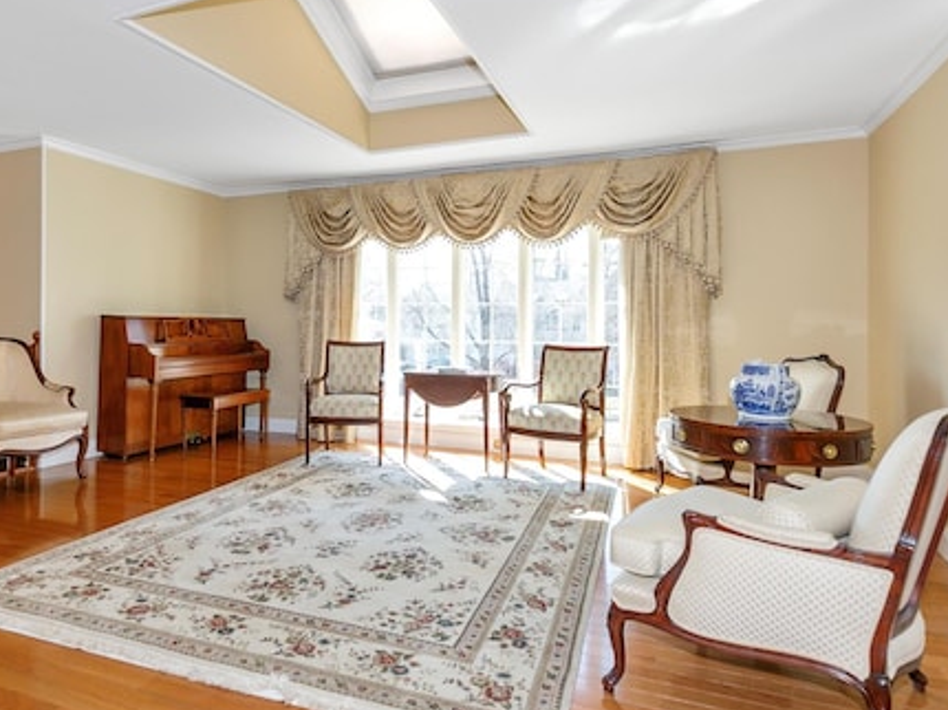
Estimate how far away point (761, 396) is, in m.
2.576
